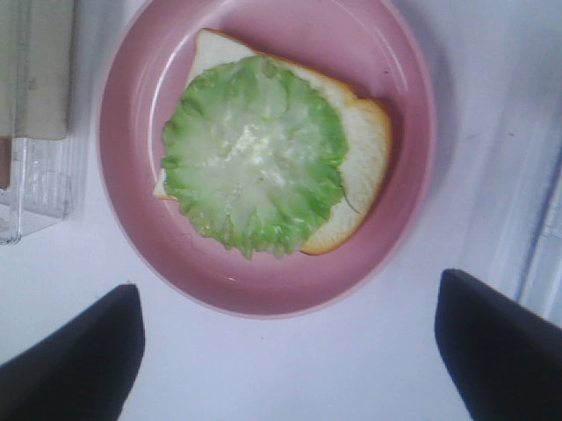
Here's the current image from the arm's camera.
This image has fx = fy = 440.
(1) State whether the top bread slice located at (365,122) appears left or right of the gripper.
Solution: Right
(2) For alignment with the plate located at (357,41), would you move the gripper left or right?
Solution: Right
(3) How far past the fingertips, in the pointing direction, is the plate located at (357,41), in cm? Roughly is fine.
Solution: 15 cm
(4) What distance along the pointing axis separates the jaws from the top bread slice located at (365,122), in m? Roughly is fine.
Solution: 0.12 m
